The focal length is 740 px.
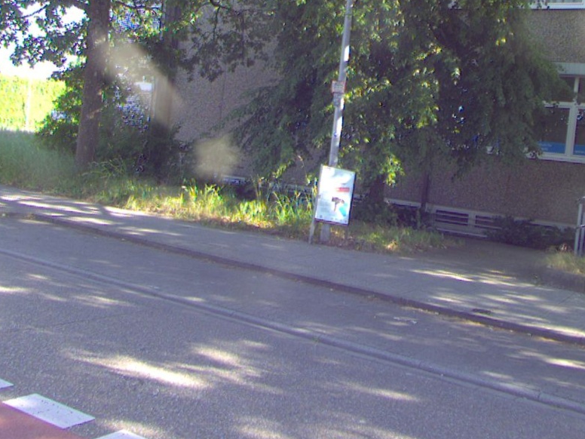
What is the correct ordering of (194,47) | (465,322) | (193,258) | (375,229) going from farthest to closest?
(194,47), (375,229), (193,258), (465,322)

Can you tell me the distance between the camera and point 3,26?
748 inches

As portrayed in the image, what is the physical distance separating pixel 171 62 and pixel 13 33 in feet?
14.9

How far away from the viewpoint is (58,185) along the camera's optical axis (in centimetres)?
1557

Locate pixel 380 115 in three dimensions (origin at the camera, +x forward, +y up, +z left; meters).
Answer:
(14.07, 1.91, -1.69)

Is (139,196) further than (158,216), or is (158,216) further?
(139,196)

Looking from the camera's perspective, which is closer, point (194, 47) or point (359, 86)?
point (359, 86)

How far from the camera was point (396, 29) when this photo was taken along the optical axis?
45.1 ft

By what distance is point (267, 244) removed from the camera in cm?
1162

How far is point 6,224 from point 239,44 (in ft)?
39.7

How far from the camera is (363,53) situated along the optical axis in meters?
13.3

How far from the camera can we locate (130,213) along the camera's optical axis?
13.5 m

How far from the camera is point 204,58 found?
21.6m

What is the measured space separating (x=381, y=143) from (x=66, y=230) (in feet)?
19.2

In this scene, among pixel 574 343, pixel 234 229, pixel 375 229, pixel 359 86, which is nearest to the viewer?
pixel 574 343

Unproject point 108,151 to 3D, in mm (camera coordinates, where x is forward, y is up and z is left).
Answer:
(17713, 1574, 4355)

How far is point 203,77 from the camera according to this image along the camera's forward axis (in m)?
22.2

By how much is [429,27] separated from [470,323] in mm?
7856

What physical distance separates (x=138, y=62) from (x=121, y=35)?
1.38 m

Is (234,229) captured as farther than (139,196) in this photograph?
No

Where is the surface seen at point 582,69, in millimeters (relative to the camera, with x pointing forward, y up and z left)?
(18444, 3636, -7313)

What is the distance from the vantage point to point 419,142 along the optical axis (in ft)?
46.8

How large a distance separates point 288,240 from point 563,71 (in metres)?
7.68
